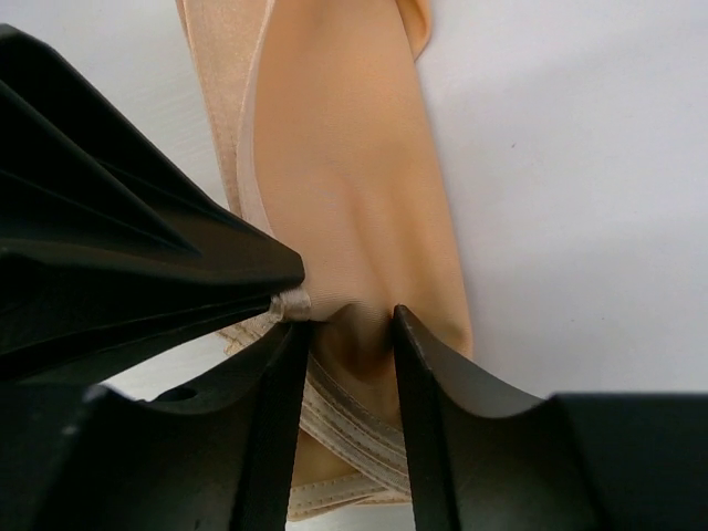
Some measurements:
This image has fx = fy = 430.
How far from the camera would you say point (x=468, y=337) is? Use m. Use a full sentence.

As far as I can tell, point (x=468, y=337) is 0.160 m from the camera.

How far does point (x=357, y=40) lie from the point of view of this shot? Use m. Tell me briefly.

The distance between the lens and point (x=357, y=40) is 0.173 m.

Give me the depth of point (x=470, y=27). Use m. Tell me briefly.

From the lens, point (x=470, y=27) is about 0.194 m away.

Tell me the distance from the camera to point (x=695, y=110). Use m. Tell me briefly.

The range from the camera to point (x=695, y=110) is 0.170 m.

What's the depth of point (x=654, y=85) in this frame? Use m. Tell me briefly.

In camera coordinates, point (x=654, y=85) has a depth of 0.174 m.

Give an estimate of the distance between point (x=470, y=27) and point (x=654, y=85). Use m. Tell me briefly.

Straight-line distance, point (x=470, y=27) to point (x=654, y=85): 0.081 m.

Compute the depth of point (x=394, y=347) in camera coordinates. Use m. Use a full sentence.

As far as I can tell, point (x=394, y=347) is 0.141 m from the camera.

